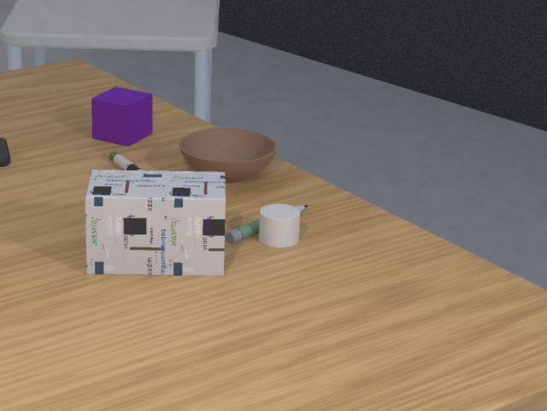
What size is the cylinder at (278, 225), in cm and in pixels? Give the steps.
Physical size ≈ 3.7 cm
Endpoints: (259, 225), (299, 225)
Apparent size = 299 − 259 = 40 px
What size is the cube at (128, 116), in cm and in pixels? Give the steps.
Physical size ≈ 6.6 cm
Endpoints: (91, 116), (151, 116)
Apparent size = 151 − 91 = 60 px
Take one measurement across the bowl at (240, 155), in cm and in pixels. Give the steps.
Physical size ≈ 9.2 cm
Endpoints: (183, 155), (273, 155)
Apparent size = 273 − 183 = 90 px
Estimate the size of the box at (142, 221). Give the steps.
Physical size ≈ 12.0 cm
Endpoints: (85, 221), (223, 223)
Apparent size = √((223 − 85)² + (223 − 221)²) = 138 px
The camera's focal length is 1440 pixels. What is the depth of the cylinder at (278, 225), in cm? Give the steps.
Distance = focal length × physical size ÷ apparent size = 1440 × 3.7 ÷ 40 = 133.2 cm
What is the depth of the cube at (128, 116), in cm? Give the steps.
Distance = focal length × physical size ÷ apparent size = 1440 × 6.6 ÷ 60 = 158.4 cm
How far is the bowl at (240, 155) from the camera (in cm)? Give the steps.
Distance = focal length × physical size ÷ apparent size = 1440 × 9.2 ÷ 90 = 147.2 cm
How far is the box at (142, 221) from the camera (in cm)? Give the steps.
Distance = focal length × physical size ÷ apparent size = 1440 × 12.0 ÷ 138 = 125.2 cm
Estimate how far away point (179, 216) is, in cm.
125.5
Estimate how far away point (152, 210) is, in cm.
125.2
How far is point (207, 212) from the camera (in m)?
1.255
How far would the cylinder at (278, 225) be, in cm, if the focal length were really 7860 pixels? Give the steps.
Distance = focal length × physical size ÷ apparent size = 7860 × 3.7 ÷ 40 = 727.0 cm
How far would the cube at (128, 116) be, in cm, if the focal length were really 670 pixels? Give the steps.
Distance = focal length × physical size ÷ apparent size = 670 × 6.6 ÷ 60 = 73.7 cm
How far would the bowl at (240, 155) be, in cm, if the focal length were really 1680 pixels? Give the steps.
Distance = focal length × physical size ÷ apparent size = 1680 × 9.2 ÷ 90 = 171.7 cm
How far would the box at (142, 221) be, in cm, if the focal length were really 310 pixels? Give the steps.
Distance = focal length × physical size ÷ apparent size = 310 × 12.0 ÷ 138 = 27.0 cm
